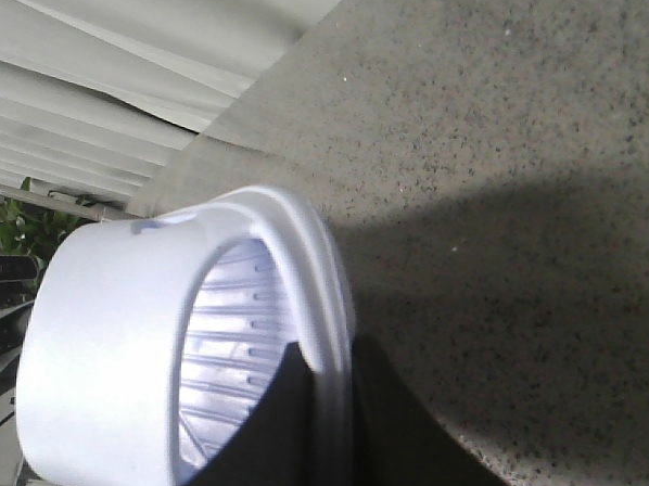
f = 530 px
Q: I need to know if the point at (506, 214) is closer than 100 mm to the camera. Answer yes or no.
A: no
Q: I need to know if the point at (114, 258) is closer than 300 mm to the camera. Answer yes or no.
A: yes
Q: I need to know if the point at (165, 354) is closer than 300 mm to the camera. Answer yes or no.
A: yes
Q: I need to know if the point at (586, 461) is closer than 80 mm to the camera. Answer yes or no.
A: no
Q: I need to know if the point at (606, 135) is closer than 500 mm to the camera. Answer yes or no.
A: yes
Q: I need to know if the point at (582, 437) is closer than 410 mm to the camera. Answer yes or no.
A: yes
